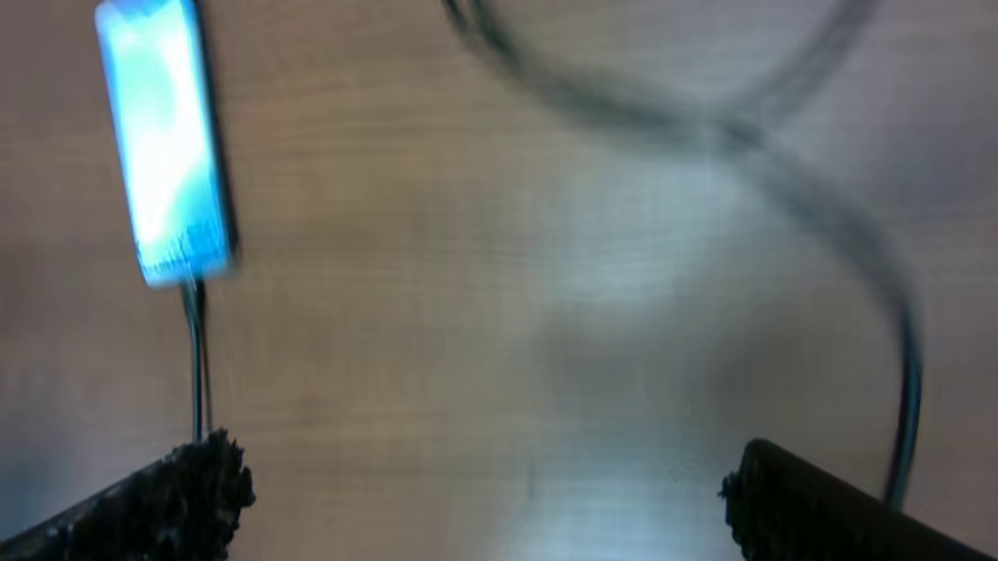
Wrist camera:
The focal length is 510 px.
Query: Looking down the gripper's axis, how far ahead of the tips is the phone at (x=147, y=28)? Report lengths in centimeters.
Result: Approximately 26.9 centimeters.
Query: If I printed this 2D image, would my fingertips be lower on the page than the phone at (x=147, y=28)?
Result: Yes.
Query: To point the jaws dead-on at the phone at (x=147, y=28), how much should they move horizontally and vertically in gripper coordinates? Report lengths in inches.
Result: Left by 8.5 inches, up by 3.3 inches.
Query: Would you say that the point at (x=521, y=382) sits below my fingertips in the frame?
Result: No.
